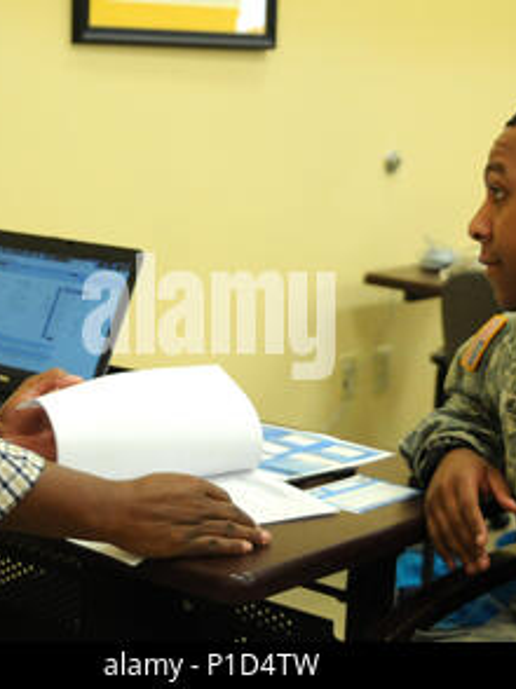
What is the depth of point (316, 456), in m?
1.64
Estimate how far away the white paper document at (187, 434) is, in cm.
140.6
